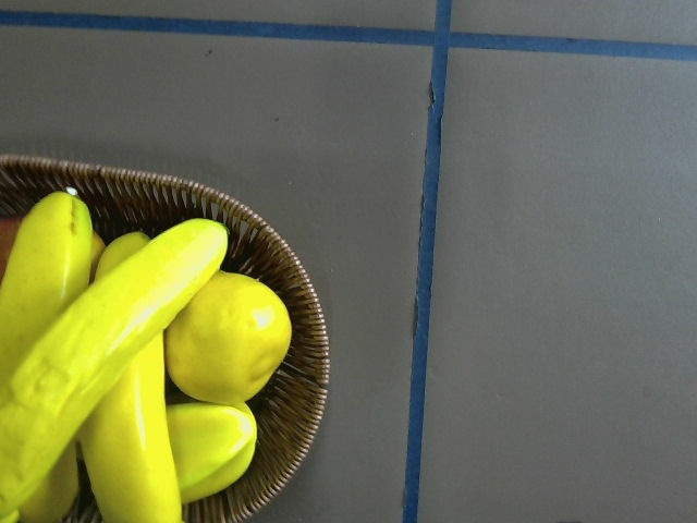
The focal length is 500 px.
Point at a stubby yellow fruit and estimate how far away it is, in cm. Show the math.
Position in the image: (225, 343)
Opposite edges: (185, 393), (271, 290)
Size in pixels = √((271 − 185)² + (393 − 290)²) = 134 px
Real size ≈ 7.6 cm
Depth = focal length × real size / size in pixels = 500 × 7.6 / 134 = 28.4 cm
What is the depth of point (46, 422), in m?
0.215
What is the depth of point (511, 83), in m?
0.344
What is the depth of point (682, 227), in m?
0.346
